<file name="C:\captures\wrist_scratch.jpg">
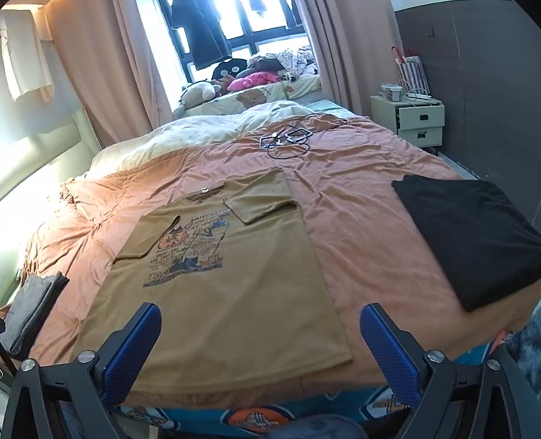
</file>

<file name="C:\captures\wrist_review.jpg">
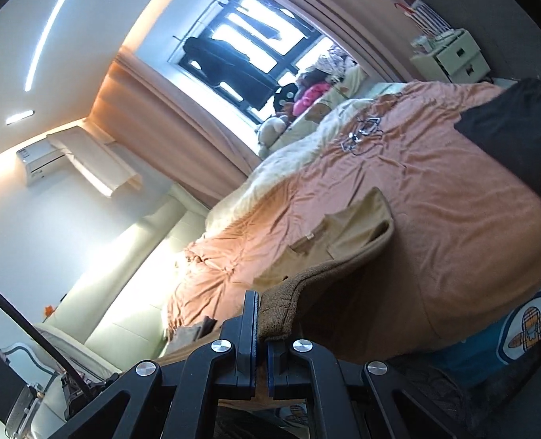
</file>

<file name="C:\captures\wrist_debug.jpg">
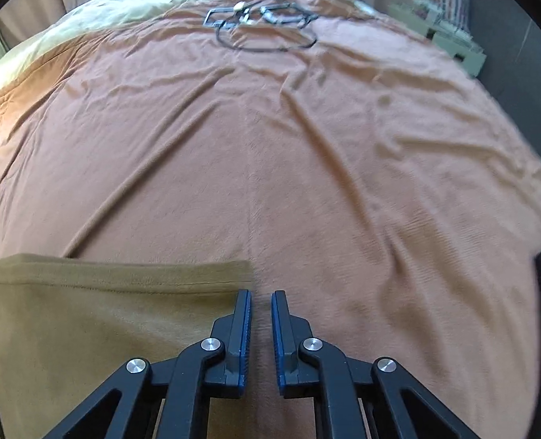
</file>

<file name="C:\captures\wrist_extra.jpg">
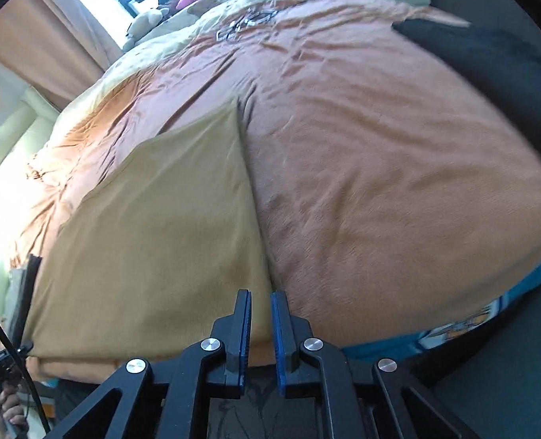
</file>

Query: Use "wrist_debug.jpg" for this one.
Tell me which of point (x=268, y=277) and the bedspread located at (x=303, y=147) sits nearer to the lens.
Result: Of the two, point (x=268, y=277) and the bedspread located at (x=303, y=147), the one nearest the camera is point (x=268, y=277).
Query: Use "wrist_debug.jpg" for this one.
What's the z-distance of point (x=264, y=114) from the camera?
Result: Along the camera's viewing axis, point (x=264, y=114) is 0.7 ft out.
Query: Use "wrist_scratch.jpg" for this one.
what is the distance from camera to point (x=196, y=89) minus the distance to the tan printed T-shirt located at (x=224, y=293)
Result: The depth offset of point (x=196, y=89) relative to the tan printed T-shirt located at (x=224, y=293) is 4.3 ft.
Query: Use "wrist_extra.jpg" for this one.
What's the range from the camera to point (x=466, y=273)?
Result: The depth of point (x=466, y=273) is 0.5 ft.
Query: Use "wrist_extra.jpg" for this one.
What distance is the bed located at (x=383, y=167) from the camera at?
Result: The camera sees the bed located at (x=383, y=167) at a depth of 0.7 ft.
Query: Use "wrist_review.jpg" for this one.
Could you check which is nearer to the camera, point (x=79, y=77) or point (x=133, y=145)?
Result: Of point (x=79, y=77) and point (x=133, y=145), the one in front from the camera's view is point (x=79, y=77).
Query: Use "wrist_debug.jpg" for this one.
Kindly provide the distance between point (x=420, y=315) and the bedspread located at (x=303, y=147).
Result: The estimated distance from the bedspread located at (x=303, y=147) to point (x=420, y=315) is 0.5 ft.
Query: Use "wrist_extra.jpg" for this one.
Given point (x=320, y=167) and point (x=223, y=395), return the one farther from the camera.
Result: Given point (x=320, y=167) and point (x=223, y=395), the farther one from the lens is point (x=320, y=167).
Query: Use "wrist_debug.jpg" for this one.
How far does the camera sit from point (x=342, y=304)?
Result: The camera is separated from point (x=342, y=304) by 0.4 ft.
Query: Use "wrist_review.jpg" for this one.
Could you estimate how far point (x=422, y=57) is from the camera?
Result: The camera is separated from point (x=422, y=57) by 3.9 ft.
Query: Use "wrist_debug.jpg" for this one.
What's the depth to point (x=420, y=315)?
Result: Point (x=420, y=315) has a depth from the camera of 0.4 ft.
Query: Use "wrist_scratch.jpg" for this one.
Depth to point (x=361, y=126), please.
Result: The depth of point (x=361, y=126) is 3.1 ft.
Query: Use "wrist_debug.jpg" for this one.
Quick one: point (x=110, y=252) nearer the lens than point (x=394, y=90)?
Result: yes
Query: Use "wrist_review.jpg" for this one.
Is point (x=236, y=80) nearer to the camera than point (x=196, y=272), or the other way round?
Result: Of point (x=196, y=272) and point (x=236, y=80), the lower depth value goes to point (x=196, y=272).
